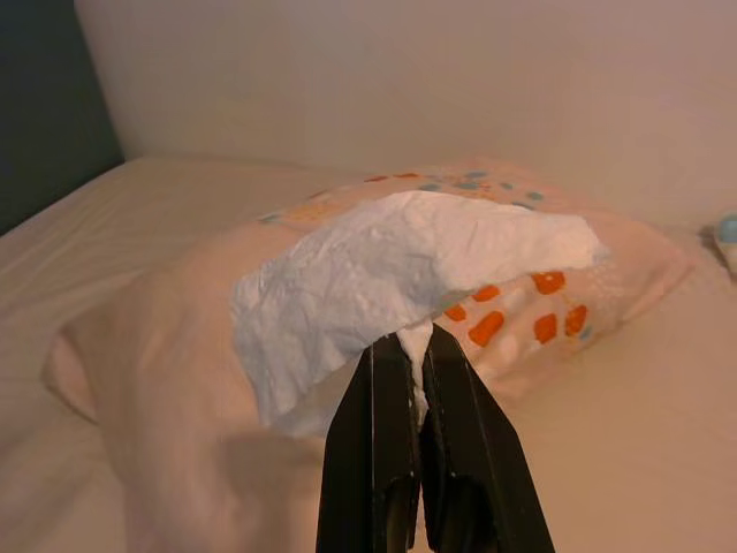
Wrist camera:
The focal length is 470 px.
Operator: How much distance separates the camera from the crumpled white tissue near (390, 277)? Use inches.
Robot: 4.1 inches
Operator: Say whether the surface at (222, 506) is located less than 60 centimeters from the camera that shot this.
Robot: Yes
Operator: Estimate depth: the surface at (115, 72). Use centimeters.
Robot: 87.9 centimeters
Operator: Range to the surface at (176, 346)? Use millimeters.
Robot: 348 millimeters
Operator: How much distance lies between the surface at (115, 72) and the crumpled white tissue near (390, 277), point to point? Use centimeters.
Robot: 98.9 centimeters
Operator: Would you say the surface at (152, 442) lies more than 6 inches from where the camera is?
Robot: Yes
